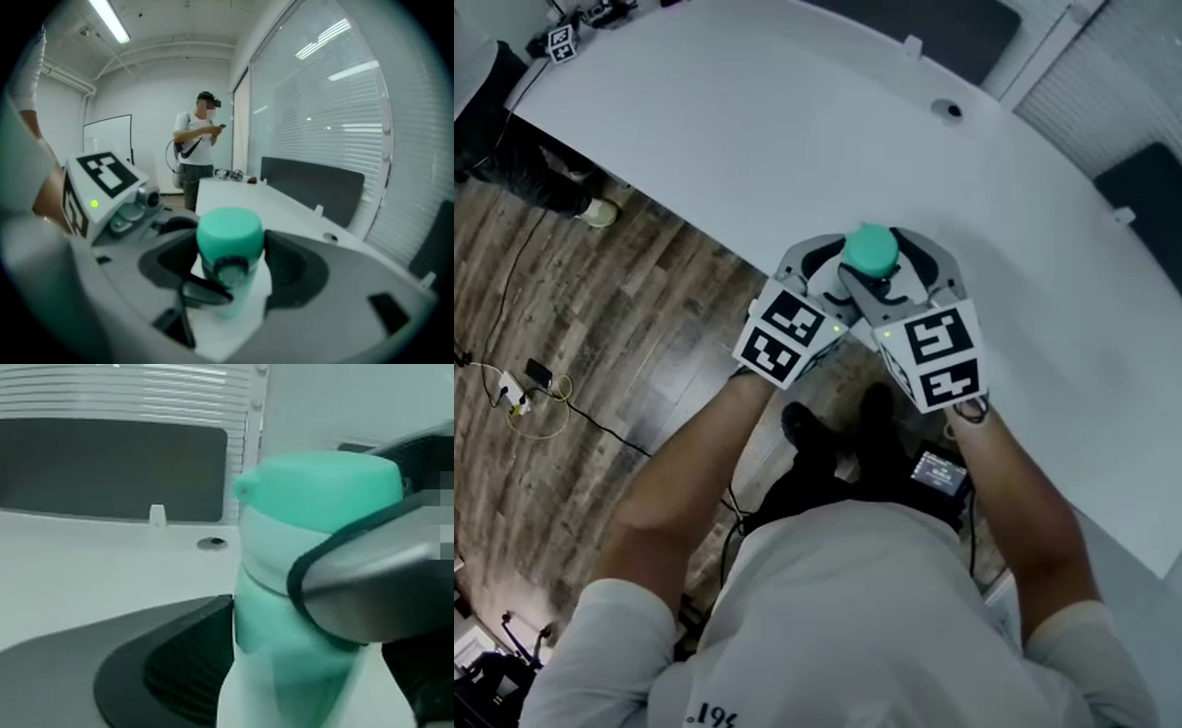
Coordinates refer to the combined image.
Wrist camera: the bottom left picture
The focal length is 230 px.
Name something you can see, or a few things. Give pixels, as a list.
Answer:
- travel cup (282,704)

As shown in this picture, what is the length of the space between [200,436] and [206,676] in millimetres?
541

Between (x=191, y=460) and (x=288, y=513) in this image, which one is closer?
(x=288, y=513)

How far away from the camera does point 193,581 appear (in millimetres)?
411

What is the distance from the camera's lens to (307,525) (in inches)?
2.33

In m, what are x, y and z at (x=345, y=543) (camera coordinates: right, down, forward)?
(0.033, 0.001, 0.060)

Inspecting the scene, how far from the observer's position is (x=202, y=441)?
0.528 m

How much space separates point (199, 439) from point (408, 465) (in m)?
0.509

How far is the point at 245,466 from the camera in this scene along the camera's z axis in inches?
22.73

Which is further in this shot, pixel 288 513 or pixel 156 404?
pixel 156 404

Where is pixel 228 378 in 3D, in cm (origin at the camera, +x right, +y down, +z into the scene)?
(-2.2, -40.4, 48.6)

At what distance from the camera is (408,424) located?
1.692ft

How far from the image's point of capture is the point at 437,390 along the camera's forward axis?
45.1 cm

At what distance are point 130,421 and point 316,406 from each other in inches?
18.73

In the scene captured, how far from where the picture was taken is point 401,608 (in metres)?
0.049

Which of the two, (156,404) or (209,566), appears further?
(156,404)

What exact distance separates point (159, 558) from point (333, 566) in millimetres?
448

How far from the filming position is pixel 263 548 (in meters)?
0.069
